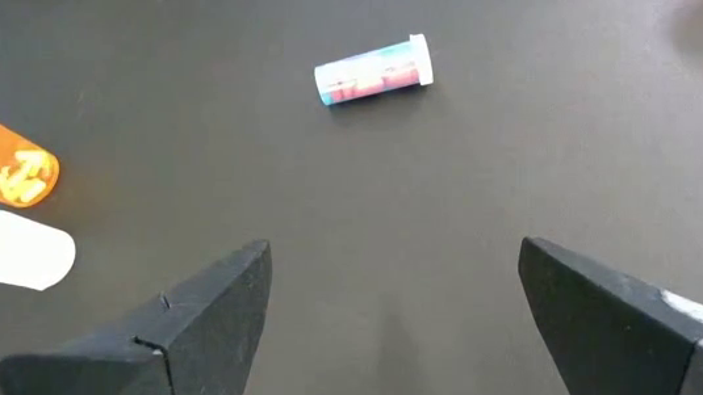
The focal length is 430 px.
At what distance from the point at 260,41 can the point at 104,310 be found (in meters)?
0.185

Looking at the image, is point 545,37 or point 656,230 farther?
point 545,37

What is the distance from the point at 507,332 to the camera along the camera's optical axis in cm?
18.5

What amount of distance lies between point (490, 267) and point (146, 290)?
0.582 feet

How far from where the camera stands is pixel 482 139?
22.1cm

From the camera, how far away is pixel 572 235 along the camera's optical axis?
0.194m

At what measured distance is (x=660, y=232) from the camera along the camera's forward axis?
0.611 feet

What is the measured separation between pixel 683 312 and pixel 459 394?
13.3 cm

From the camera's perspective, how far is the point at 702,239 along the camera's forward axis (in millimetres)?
182

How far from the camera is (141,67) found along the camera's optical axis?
0.969 feet

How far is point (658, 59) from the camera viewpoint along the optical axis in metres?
0.217

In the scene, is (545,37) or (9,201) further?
(9,201)

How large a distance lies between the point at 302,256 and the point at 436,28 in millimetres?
157

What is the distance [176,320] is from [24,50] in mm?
367

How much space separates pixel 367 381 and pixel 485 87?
163mm

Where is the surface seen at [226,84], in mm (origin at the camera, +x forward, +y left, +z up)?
(273, 79, 72)

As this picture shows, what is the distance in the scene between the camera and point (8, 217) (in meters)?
0.219

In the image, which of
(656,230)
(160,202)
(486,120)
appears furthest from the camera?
(160,202)

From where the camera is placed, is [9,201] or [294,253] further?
[9,201]

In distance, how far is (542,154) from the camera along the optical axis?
8.34 inches

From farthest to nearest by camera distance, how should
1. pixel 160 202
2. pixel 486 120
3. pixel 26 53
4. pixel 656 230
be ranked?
1. pixel 26 53
2. pixel 160 202
3. pixel 486 120
4. pixel 656 230

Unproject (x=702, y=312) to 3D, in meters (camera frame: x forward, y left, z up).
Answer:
(0.065, -0.055, -0.018)

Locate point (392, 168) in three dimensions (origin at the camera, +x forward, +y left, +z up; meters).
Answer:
(0.227, -0.022, 0.015)
